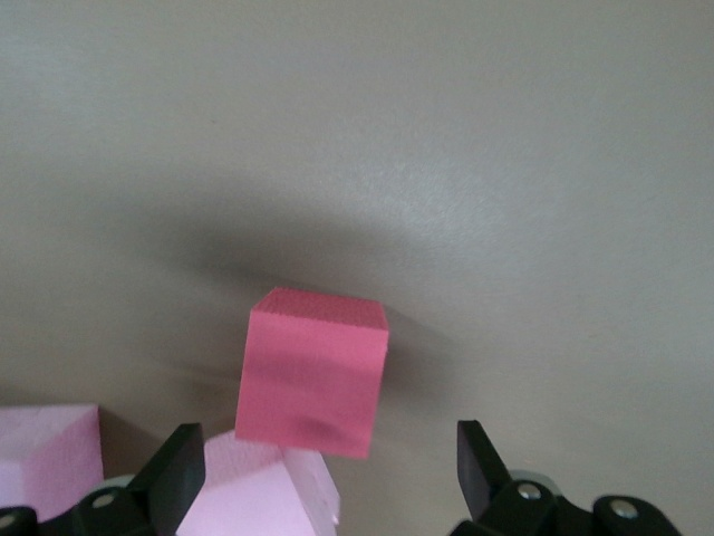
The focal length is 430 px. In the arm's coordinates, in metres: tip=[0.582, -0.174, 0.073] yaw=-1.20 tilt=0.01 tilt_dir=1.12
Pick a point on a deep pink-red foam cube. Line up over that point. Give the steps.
Deep pink-red foam cube: at (317, 371)
Spot straight below the gripper: (332, 413)
Offset right in the image ≈ -0.006 m
Offset up in the image ≈ 0.017 m
Image right, in the arm's axes = (cos(yaw), sin(yaw)) = (cos(-1.20), sin(-1.20)) = (0.362, -0.932)
Image up, in the arm's axes = (-sin(yaw), cos(yaw)) = (0.932, 0.362)
Move = offset right × image right + offset up × image up = -0.006 × (0.362, -0.932) + 0.017 × (0.932, 0.362) = (0.014, 0.012) m
Target = tip + move = (0.582, -0.174) + (0.014, 0.012) = (0.596, -0.162) m
Length of the move = √(0.014² + 0.012²) = 0.018 m
Lined up before the move (within 0.02 m)? 0.018 < 0.02, so yes
